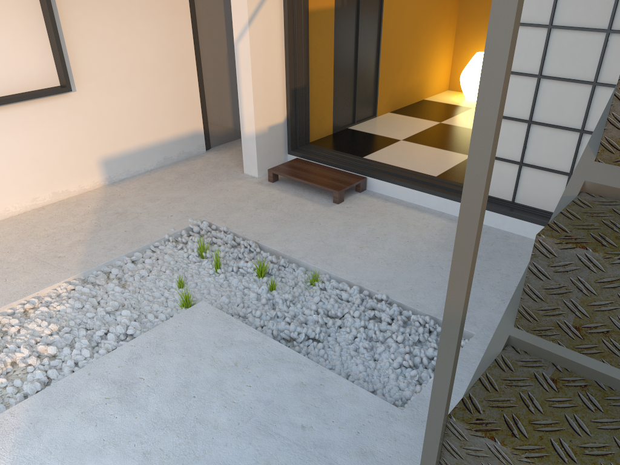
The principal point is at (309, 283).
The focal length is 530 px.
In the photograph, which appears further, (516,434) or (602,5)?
(602,5)

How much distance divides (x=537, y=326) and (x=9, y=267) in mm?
3100

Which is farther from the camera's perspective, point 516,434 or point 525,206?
point 525,206

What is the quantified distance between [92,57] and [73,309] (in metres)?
2.01

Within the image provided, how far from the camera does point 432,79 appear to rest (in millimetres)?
5910

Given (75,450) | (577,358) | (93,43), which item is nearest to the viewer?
(577,358)

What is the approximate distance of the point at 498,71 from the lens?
0.55 meters

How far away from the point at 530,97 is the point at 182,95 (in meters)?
2.75

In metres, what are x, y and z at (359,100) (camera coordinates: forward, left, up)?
(5.04, -0.47, 1.72)

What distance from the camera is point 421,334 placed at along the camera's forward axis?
8.41 feet

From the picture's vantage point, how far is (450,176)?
3.96 metres

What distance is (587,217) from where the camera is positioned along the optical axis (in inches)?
36.1

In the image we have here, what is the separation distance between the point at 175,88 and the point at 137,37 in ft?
1.64

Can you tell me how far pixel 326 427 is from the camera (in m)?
2.01

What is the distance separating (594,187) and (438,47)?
539cm

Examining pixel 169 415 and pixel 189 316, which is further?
pixel 189 316

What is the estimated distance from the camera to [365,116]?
5.21 meters

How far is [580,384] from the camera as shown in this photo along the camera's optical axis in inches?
34.8

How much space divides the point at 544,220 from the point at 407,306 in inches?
46.7

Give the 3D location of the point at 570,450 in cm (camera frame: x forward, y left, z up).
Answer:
(77, -37, -24)

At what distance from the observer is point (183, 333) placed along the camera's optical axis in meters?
2.50

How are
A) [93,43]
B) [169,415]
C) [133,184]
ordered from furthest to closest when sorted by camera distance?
[133,184] → [93,43] → [169,415]

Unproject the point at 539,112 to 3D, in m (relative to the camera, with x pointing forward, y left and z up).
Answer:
(3.16, -1.35, 1.01)
